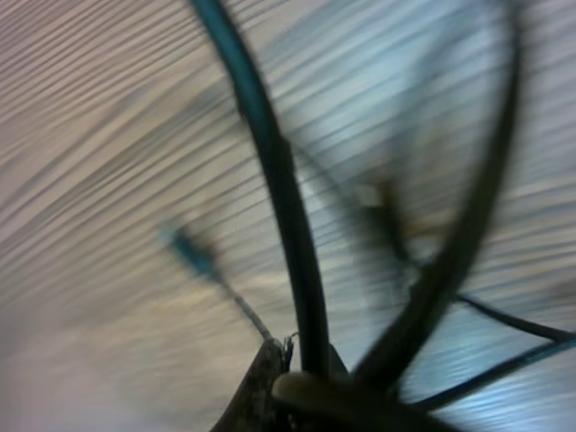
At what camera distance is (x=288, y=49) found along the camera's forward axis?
0.658ft

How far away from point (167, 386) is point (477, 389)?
0.624 ft

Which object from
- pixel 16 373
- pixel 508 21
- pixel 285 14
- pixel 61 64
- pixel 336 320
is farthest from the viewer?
pixel 16 373

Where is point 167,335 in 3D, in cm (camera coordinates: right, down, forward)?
(-7.6, 7.5, 25.7)

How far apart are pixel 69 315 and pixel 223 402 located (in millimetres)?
121

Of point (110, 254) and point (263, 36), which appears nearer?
point (263, 36)

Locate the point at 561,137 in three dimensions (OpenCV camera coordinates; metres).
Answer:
(0.123, -0.035, 0.172)

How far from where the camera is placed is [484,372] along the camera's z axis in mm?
203

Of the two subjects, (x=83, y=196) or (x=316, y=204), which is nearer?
(x=316, y=204)

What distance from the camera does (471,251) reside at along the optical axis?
0.193 m

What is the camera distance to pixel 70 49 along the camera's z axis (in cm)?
23.7

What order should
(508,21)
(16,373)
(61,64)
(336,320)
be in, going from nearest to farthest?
1. (508,21)
2. (336,320)
3. (61,64)
4. (16,373)

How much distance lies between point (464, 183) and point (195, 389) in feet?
0.672

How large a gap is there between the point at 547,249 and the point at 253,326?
161 mm

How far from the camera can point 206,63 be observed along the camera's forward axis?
21.4cm

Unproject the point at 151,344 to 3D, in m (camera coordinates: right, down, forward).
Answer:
(-0.088, 0.083, 0.263)

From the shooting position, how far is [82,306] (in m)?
0.273

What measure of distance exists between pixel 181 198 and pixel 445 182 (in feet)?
0.475

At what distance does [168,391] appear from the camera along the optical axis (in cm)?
26.6

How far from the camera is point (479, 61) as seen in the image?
0.176 m

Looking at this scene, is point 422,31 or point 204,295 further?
point 204,295

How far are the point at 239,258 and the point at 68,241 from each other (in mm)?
119

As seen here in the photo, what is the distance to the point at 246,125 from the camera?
0.215 metres
